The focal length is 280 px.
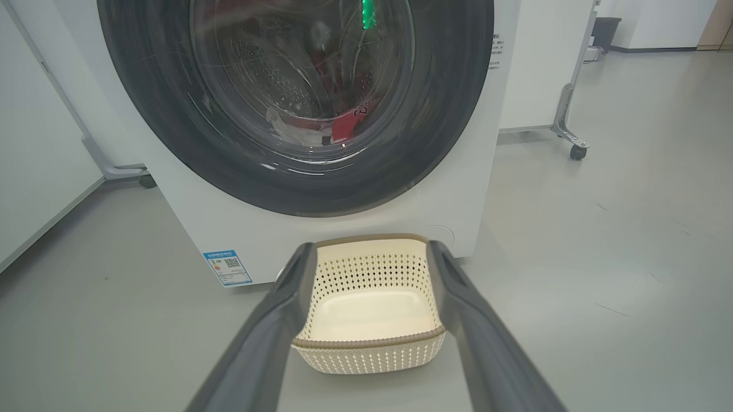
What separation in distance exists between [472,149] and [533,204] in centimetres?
49.3

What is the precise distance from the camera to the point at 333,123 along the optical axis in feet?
1.592

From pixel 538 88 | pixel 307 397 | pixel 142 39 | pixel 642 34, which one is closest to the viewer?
pixel 142 39

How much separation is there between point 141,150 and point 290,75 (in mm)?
263

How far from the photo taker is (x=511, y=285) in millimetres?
612

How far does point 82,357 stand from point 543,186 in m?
1.287

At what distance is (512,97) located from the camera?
3.373ft

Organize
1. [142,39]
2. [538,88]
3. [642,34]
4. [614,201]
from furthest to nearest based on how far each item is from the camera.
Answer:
1. [642,34]
2. [538,88]
3. [614,201]
4. [142,39]

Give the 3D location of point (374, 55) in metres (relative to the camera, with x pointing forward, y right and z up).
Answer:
(0.419, 0.012, 0.247)

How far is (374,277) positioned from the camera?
0.606 metres

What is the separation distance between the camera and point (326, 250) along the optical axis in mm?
556

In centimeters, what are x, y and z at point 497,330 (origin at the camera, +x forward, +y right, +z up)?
(6.6, 3.1, -2.7)

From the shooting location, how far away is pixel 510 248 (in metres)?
0.702

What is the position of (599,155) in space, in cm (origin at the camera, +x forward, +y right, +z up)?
(104.9, 89.9, 24.7)

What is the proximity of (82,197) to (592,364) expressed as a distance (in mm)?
1527

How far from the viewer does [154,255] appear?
2.539 feet

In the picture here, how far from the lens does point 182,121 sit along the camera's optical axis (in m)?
0.387

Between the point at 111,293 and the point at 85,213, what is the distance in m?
0.528

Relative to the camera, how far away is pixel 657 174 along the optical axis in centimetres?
91.5

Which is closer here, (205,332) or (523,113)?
(205,332)

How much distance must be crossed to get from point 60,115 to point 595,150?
194.8 cm

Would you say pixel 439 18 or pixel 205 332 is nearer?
pixel 439 18

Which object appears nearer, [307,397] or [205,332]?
[307,397]
